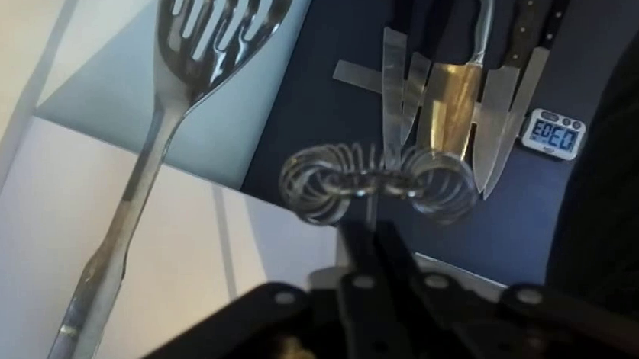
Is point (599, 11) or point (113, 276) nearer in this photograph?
point (113, 276)

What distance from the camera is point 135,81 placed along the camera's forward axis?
1.480ft

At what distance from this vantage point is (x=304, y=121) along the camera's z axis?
968mm

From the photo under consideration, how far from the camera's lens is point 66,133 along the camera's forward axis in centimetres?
33.5

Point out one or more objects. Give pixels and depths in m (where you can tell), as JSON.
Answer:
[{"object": "masher", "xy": [372, 184]}, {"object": "spatula", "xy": [111, 254], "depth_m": 0.248}]

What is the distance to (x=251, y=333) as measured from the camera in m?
0.104

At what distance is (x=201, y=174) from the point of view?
751 mm

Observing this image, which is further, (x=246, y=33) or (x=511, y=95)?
(x=511, y=95)

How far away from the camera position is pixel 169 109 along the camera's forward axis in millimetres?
271

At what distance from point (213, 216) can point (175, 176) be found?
0.108 ft

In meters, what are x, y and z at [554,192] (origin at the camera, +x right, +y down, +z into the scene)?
(0.368, 0.021, 0.934)

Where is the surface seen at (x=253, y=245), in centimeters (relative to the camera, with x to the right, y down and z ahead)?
(-3.9, 3.9, 32.2)

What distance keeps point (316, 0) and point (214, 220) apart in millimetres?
751

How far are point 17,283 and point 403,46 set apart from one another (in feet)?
2.529

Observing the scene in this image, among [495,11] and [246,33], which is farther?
[495,11]

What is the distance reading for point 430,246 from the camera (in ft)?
3.063

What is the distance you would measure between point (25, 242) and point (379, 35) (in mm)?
758

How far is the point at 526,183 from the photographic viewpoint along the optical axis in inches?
36.80
